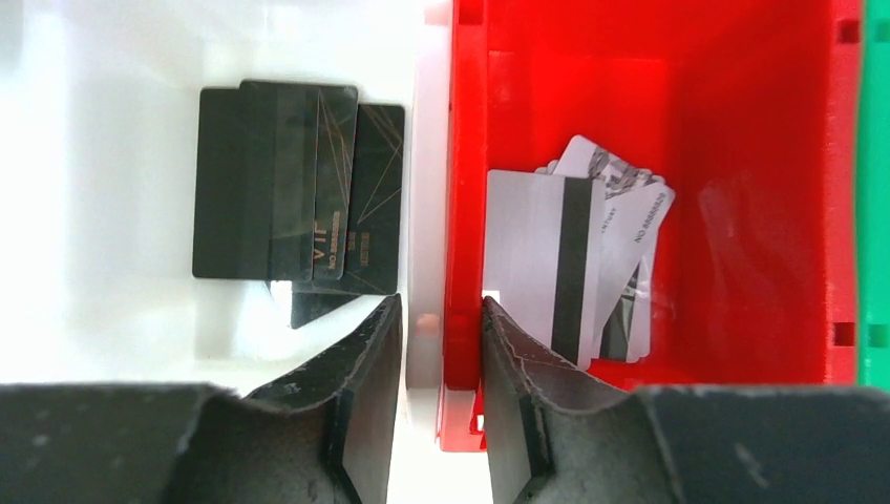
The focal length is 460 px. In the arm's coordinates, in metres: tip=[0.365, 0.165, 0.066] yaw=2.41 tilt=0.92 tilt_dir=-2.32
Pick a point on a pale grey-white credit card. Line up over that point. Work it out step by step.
Pale grey-white credit card: at (542, 207)
Spot straight below the gripper: (437, 304)
Offset right in the picture: about 0.050 m
Offset up in the picture: about 0.041 m
Picture right, in the arm's axes = (cos(yaw), sin(yaw)) = (cos(2.41), sin(2.41)) = (-0.744, 0.668)
Picture up, in the arm's axes = (-sin(yaw), cos(yaw)) = (-0.668, -0.744)
Move = offset right * picture right + offset up * picture up = 0.050 * (-0.744, 0.668) + 0.041 * (-0.668, -0.744) = (-0.065, 0.003) m
New position = tip + move = (0.365, 0.165) + (-0.065, 0.003) = (0.300, 0.168) m
Distance to move = sqrt((-0.065)^2 + 0.003^2) = 0.065 m
Lined up before moving (within 0.02 m)? 0.065 >= 0.02, so no
